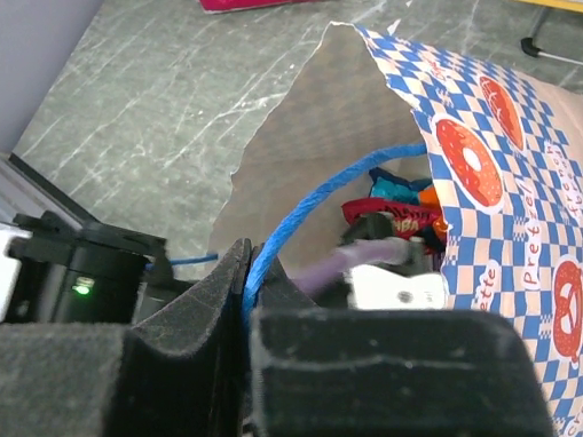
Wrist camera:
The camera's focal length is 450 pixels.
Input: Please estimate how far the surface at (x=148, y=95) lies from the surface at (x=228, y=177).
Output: ~0.205 metres
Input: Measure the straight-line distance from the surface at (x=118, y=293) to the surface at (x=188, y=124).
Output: ~0.422 metres
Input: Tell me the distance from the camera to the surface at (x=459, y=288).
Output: ~0.209 metres
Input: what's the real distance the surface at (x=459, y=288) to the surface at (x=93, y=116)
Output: ~0.655 metres
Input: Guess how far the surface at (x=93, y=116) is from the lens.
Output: ~0.696 metres
